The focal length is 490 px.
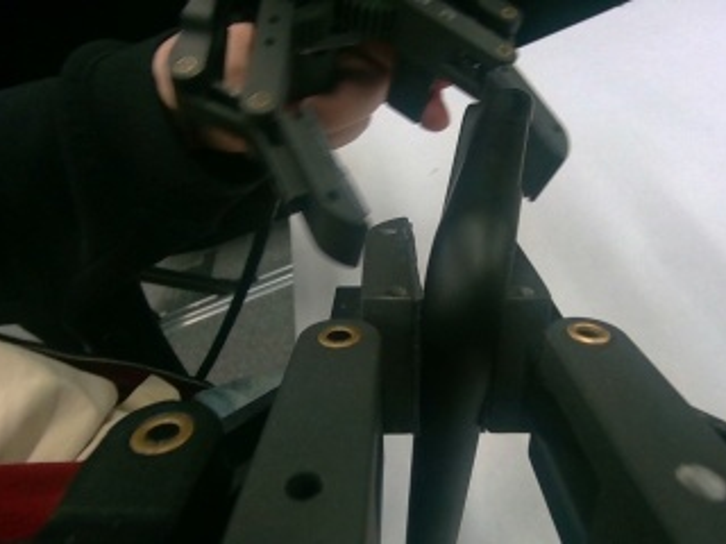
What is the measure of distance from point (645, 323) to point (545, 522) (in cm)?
11.4

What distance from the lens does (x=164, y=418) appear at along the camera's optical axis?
0.062 meters

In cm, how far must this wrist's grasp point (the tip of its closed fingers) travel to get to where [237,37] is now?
12.0

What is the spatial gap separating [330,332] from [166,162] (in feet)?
0.677

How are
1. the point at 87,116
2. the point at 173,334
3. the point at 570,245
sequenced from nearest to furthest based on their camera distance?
the point at 87,116, the point at 570,245, the point at 173,334

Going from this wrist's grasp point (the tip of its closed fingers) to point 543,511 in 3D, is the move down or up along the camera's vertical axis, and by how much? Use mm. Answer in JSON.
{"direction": "down", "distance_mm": 97}

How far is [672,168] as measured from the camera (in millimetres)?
309

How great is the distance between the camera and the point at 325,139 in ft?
0.434

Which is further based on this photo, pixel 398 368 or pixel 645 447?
pixel 398 368

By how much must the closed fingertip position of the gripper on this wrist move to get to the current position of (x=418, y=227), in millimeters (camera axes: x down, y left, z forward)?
(-39, -25, 255)

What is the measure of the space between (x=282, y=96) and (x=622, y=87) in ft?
1.167

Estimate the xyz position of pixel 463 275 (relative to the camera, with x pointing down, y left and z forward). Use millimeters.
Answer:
(1, -15, 72)

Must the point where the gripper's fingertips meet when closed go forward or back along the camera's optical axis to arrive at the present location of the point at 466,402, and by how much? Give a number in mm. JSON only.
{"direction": "back", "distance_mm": 34}

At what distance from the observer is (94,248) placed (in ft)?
0.945

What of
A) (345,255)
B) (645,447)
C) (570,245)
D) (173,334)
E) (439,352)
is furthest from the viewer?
(173,334)

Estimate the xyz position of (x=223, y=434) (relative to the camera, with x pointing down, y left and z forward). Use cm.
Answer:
(2.0, 1.7, 6.3)

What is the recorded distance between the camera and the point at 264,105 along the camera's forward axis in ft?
0.450

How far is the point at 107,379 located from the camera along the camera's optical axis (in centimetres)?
36.9

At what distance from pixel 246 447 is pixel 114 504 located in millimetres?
21

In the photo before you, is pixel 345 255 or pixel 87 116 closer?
pixel 345 255

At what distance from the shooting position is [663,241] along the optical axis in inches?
10.83

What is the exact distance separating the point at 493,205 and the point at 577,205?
275mm

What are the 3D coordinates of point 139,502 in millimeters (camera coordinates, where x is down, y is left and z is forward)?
(23, 22, 50)

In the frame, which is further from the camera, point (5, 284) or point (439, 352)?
point (5, 284)

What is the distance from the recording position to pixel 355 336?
73 millimetres

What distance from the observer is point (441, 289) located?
0.073 metres

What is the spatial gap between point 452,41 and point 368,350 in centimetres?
13.1
